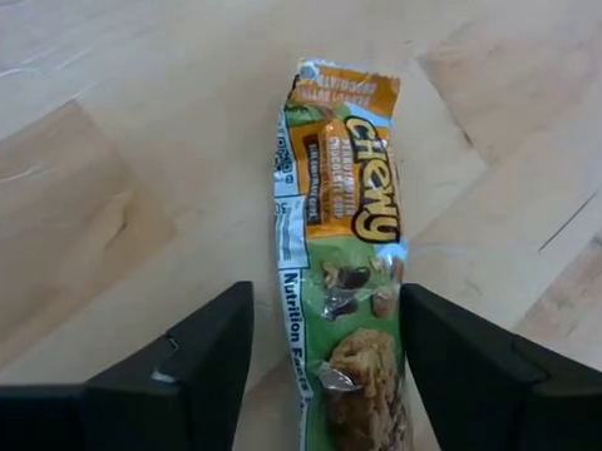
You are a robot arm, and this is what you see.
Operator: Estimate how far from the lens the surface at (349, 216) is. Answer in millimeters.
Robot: 101 millimeters from the camera.
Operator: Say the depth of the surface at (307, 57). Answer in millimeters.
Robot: Depth: 119 millimeters.
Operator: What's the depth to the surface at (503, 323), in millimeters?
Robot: The camera is 134 millimeters from the surface at (503, 323).
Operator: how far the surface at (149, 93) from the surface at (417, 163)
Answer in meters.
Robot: Around 0.080 meters.
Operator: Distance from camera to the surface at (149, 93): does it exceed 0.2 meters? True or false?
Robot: False.
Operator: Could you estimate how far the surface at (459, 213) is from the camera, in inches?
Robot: The surface at (459, 213) sits about 5.2 inches away.
